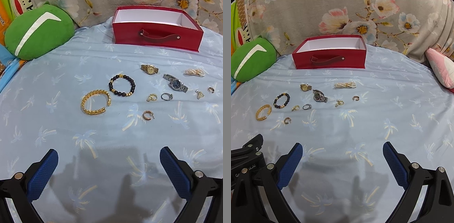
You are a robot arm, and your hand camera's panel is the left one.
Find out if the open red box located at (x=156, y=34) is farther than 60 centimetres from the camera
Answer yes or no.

no

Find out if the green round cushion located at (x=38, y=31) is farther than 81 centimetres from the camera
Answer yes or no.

no

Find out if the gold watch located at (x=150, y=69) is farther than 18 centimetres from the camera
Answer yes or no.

yes

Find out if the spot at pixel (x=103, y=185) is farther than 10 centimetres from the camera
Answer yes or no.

yes

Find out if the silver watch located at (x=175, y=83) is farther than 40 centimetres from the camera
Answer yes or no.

no

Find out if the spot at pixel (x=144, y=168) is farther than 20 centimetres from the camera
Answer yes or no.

no

